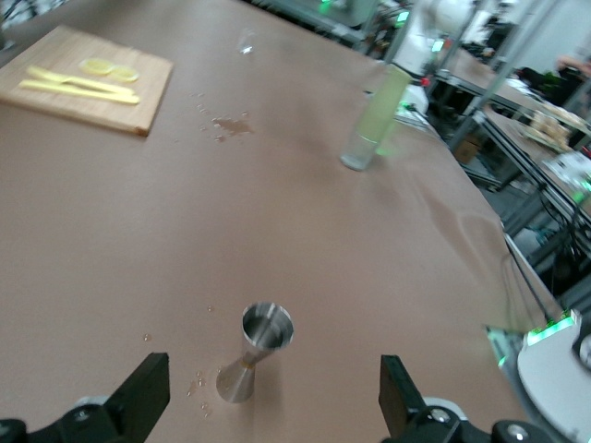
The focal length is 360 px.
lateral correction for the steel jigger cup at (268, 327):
Left
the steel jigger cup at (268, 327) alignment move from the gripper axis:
1 inch to the left and 2 inches down
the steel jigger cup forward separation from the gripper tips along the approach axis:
6 inches
